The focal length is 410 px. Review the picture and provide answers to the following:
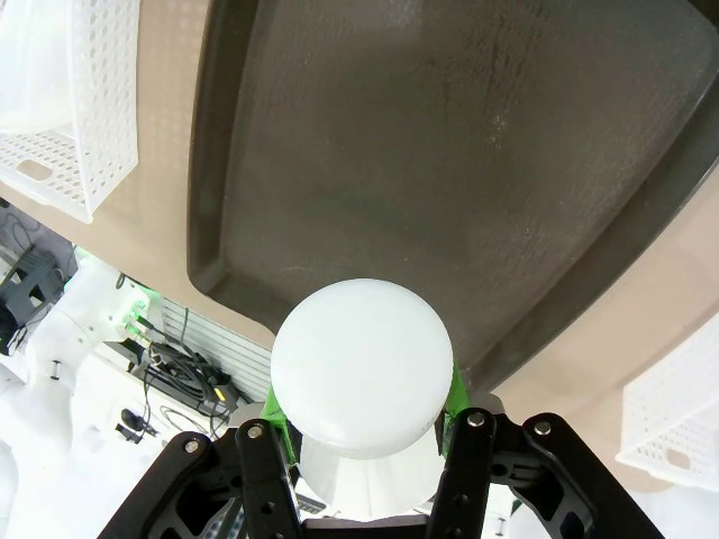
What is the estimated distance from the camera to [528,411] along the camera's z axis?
384 mm

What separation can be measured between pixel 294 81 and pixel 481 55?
4.35 inches

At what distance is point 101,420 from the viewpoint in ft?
3.797

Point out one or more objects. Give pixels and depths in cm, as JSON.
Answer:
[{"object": "tray", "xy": [449, 146], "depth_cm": 22.7}]

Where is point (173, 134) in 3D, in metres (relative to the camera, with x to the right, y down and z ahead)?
(-0.145, -0.110, 0.280)

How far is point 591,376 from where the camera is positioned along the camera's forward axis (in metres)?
0.325

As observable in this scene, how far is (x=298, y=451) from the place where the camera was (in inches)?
4.65

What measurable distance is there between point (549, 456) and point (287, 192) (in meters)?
0.246

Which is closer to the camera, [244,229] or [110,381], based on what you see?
[244,229]

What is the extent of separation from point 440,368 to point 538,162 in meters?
0.160

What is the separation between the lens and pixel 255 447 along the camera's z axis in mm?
96

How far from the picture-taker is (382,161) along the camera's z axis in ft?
0.811

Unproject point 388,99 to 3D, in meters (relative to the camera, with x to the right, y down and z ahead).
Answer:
(0.016, -0.101, 0.218)

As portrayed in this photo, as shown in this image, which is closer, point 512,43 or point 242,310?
point 512,43

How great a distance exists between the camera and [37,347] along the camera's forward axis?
507 millimetres

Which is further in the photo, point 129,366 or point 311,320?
point 129,366

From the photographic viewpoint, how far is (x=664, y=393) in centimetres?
26.0

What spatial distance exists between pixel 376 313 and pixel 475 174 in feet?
0.491
